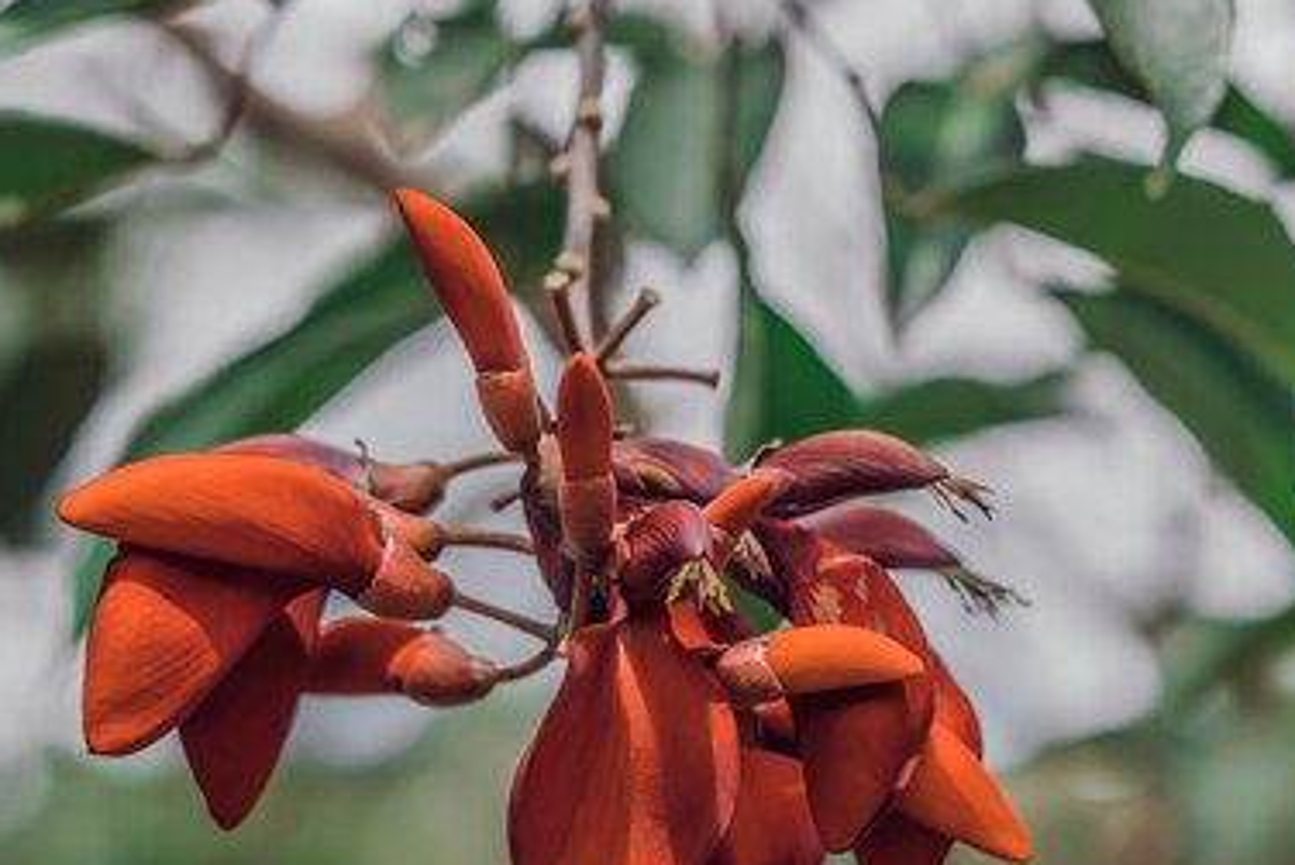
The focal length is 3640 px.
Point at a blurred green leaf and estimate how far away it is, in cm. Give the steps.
Position in the image: (342, 332)
Opposite edges: (125, 460), (559, 198)
Apparent size = sqrt((559 - 125)^2 + (460 - 198)^2) = 507 px
Actual size ≈ 8.4 cm
Distance = focal length * actual size / apparent size = 3640 * 8.4 / 507 = 60.3 cm
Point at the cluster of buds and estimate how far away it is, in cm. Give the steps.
Position in the image: (645, 628)
Opposite edges: (60, 511), (976, 732)
Apparent size = sqrt((976 - 60)^2 + (732 - 511)^2) = 942 px
Actual size ≈ 12.2 cm
Distance = focal length * actual size / apparent size = 3640 * 12.2 / 942 = 47.1 cm
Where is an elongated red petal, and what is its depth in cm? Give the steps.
Position in the image: (235, 515)
Opposite edges: (67, 494), (384, 535)
Apparent size = sqrt((384 - 67)^2 + (535 - 494)^2) = 320 px
Actual size ≈ 4.1 cm
Distance = focal length * actual size / apparent size = 3640 * 4.1 / 320 = 46.6 cm
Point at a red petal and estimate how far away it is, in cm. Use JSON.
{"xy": [621, 784], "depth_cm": 46.0}
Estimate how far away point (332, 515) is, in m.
0.476
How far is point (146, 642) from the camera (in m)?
0.466
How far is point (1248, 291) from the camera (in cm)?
59.4
